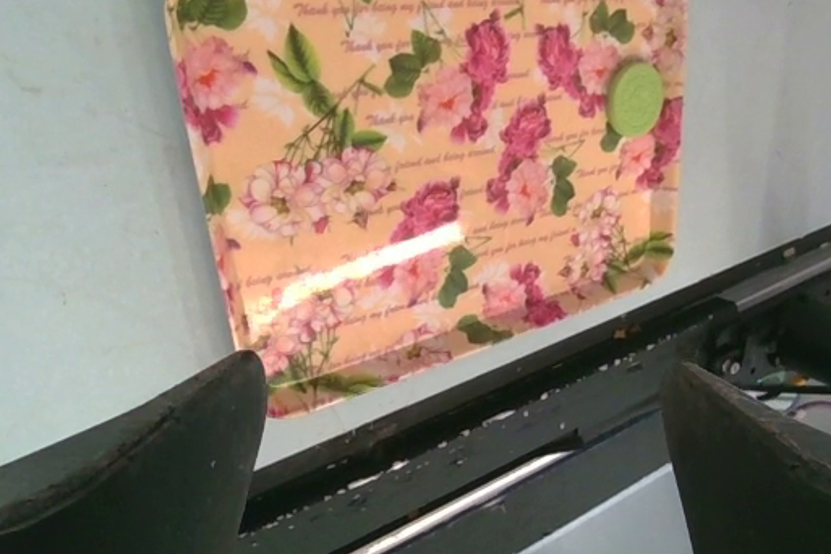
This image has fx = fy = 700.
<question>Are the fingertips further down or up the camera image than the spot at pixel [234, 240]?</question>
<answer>down</answer>
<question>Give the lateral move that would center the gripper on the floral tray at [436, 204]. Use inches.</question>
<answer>0.5 in left</answer>
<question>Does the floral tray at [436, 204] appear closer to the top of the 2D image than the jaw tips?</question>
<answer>yes</answer>
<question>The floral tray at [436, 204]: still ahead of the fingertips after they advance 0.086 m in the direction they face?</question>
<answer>yes</answer>
